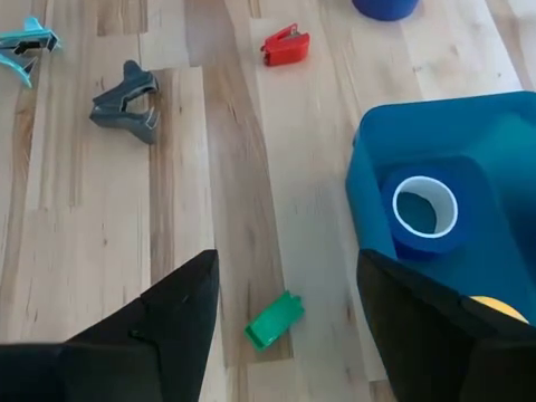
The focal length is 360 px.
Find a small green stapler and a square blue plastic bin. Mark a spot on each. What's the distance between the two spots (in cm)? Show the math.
Small green stapler: at (275, 319), depth ≈ 22.1 cm
Square blue plastic bin: at (515, 145), depth ≈ 24.7 cm
Gap in the image plane ≈ 20.0 cm
Depth gap = 24.7 - 22.1 = 2.6 cm
Straight-line distance = sqrt(gap in the image plane^2 + depth gap^2) = sqrt(20.0^2 + 2.6^2) = 20.2 cm
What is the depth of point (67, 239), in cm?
24.9
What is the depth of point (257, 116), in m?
0.287
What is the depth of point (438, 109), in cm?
22.2
